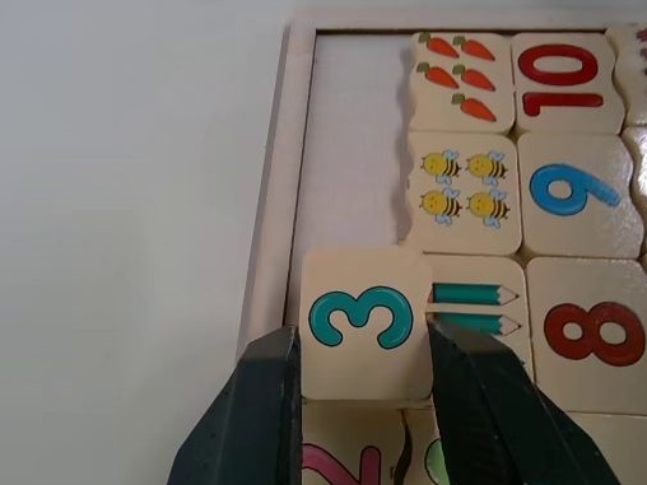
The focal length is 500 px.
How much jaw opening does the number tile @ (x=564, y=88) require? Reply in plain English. Side to side, the width of the number tile @ (x=564, y=88) is about 2.6 cm.
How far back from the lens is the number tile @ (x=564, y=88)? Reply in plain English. From the viewpoint of this photo, the number tile @ (x=564, y=88) is 13.6 cm away.
